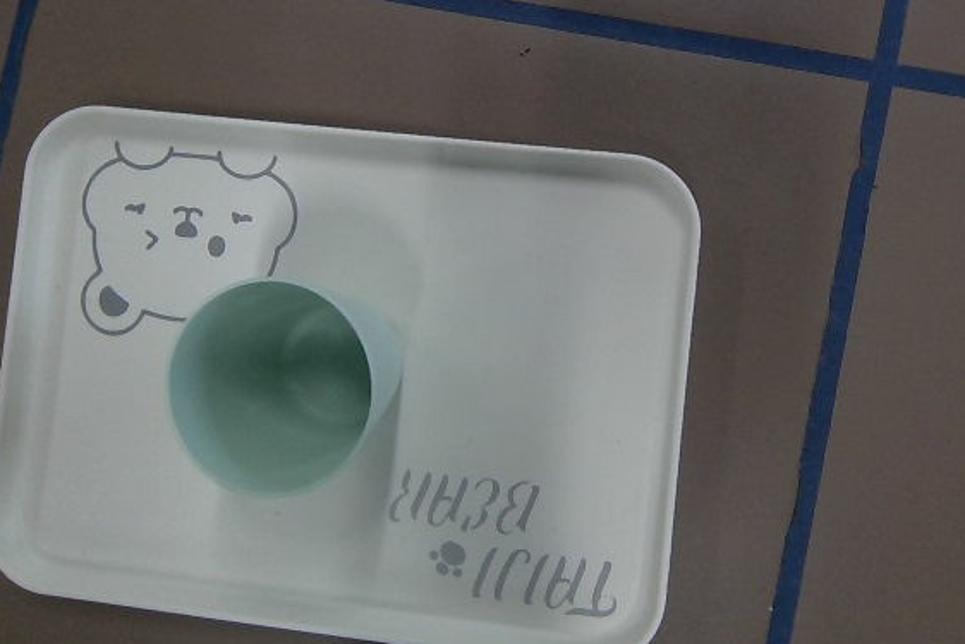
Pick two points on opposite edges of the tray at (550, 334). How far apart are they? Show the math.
Actual span ≈ 30.7 cm
Opposite edges: (2, 354), (681, 417)
Apparent span = √((681 − 2)² + (417 − 354)²) = 682 px
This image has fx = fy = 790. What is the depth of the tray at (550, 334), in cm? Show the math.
Distance from the camera = focal length × actual span ÷ apparent span = 790 × 30.7 ÷ 682 = 35.6 cm
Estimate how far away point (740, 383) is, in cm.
34.9
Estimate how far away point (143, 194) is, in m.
0.369
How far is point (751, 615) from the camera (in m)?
0.343
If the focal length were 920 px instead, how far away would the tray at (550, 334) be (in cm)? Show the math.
Distance from the camera = focal length × actual span ÷ apparent span = 920 × 30.7 ÷ 682 = 41.4 cm
